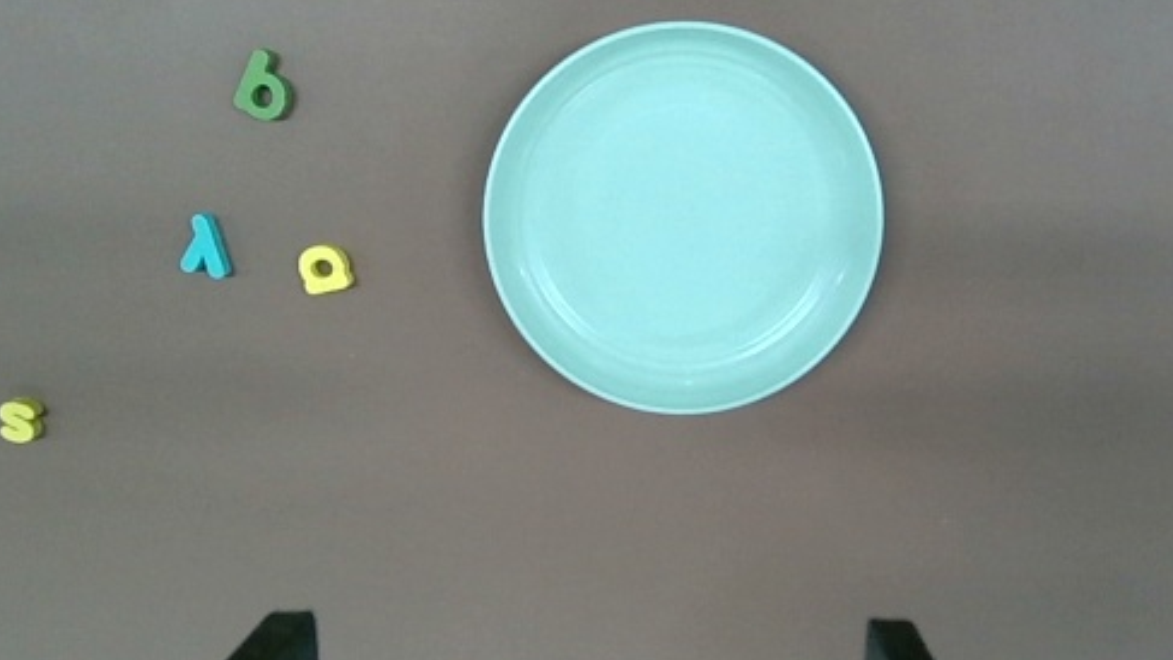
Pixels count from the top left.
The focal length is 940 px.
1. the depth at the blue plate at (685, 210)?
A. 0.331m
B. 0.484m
B
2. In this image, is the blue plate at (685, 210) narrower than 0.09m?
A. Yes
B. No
B
